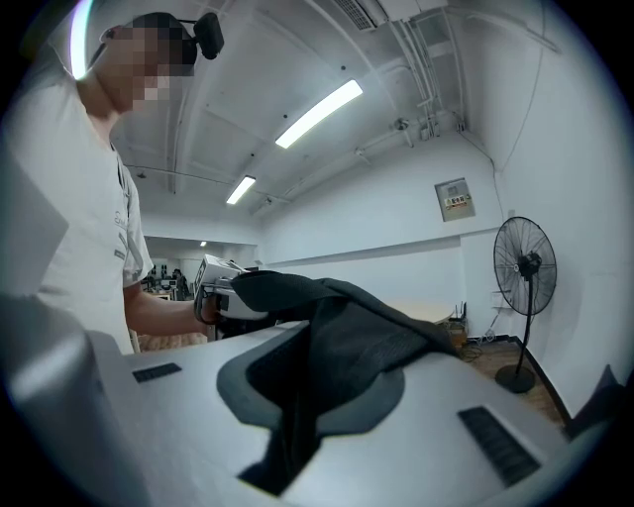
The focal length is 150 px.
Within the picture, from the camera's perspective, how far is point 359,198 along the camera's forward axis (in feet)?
8.307

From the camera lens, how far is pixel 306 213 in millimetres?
3414

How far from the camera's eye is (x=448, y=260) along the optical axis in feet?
5.343

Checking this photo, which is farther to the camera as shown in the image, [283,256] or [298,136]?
[283,256]

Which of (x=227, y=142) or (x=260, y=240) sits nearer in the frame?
(x=227, y=142)

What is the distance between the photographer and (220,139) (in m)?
1.928

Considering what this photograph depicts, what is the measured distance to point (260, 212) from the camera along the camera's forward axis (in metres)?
4.339

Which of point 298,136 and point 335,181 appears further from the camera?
point 335,181

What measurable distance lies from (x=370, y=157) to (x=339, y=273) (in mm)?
2249

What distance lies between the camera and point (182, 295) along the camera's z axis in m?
3.789

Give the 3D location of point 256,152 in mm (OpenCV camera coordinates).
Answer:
(-1200, -1862, 2422)

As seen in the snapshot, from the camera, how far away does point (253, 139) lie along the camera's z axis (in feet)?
6.863

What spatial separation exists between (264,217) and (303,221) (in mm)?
2018

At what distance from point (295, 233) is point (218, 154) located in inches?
95.08

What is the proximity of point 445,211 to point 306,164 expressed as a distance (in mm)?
2516

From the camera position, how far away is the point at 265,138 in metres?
2.067

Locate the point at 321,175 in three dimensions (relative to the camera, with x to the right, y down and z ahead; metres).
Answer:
(0.049, -1.528, 2.853)
